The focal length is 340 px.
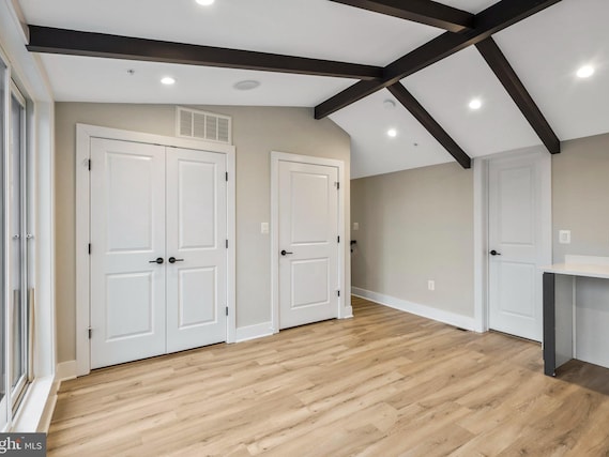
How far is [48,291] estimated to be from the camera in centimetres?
255

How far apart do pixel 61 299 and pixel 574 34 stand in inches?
165

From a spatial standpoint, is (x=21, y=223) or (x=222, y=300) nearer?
(x=21, y=223)

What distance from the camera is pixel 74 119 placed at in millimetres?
2835

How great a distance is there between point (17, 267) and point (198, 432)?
1.60 metres

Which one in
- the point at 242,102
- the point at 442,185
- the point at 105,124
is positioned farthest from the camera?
the point at 442,185

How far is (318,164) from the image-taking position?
415cm

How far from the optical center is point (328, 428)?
2.06 meters

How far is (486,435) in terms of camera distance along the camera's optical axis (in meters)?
1.95

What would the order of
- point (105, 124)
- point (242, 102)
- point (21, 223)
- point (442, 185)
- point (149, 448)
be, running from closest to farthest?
point (149, 448)
point (21, 223)
point (105, 124)
point (242, 102)
point (442, 185)

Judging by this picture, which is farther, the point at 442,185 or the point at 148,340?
the point at 442,185

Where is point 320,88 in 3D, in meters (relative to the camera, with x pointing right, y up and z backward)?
(0.16, 1.39, -3.38)

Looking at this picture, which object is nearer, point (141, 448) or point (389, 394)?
point (141, 448)

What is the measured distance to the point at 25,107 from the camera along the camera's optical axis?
244 centimetres

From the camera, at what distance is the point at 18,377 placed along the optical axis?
2265 millimetres

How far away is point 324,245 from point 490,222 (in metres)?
1.93

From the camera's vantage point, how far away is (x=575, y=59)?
91.5 inches

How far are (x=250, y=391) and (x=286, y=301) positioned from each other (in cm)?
147

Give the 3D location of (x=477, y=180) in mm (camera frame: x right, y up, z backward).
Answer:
(1970, 546, -3810)

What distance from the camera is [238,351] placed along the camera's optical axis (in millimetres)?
3336

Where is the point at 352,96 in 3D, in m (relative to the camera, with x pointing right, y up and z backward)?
(0.49, 1.32, -3.41)

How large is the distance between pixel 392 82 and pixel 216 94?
62.9 inches

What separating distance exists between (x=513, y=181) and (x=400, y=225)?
62.0 inches
